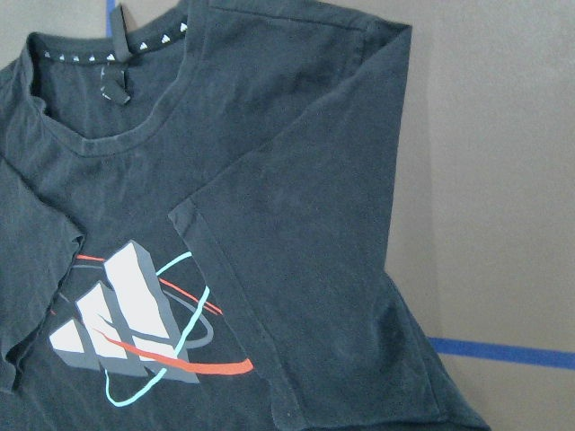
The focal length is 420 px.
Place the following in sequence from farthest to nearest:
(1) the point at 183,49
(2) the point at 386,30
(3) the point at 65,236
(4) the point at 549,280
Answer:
(3) the point at 65,236 → (1) the point at 183,49 → (2) the point at 386,30 → (4) the point at 549,280

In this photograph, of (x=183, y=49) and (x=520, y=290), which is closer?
(x=520, y=290)

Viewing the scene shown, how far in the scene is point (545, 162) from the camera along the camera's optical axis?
9.27 inches

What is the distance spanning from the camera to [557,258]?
0.764 ft

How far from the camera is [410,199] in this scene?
0.264m

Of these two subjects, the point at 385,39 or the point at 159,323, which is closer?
the point at 385,39

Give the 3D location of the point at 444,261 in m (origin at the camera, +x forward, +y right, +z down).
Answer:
(0.255, 0.095, 0.029)

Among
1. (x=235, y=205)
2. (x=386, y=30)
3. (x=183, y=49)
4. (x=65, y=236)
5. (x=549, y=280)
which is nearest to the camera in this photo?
(x=549, y=280)

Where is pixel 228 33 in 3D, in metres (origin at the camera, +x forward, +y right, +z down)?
(0.309, -0.045, -0.135)

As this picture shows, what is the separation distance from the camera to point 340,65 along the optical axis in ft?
0.917

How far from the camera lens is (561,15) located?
0.233m

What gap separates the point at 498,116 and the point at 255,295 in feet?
0.646

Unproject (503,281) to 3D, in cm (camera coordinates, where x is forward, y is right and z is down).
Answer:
(24.3, 12.6, 3.9)

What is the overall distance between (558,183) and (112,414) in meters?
0.378

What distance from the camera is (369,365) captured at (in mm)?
266

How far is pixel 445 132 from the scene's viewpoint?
0.257 meters

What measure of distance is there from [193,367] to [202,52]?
24.4 centimetres

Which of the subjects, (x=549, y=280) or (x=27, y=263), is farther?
(x=27, y=263)

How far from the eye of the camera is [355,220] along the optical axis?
271 mm

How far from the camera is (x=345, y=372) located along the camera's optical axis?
273mm

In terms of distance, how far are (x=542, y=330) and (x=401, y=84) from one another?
0.167m

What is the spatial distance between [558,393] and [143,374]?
0.296m

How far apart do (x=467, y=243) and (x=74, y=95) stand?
350mm
